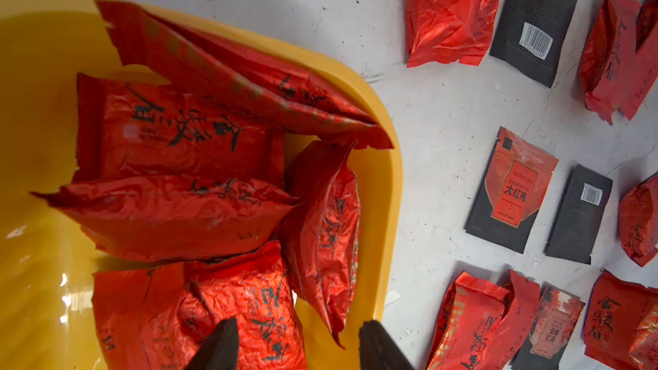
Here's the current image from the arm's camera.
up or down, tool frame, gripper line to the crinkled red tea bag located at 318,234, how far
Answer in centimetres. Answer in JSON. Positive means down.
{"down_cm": -1.0}
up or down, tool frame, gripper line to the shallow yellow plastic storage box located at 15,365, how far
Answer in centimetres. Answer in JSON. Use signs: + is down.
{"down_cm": 3.9}
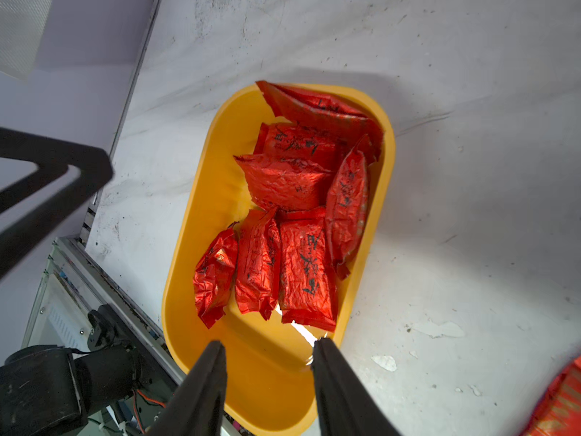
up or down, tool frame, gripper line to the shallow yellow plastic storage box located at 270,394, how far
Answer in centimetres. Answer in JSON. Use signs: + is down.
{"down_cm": 13.1}
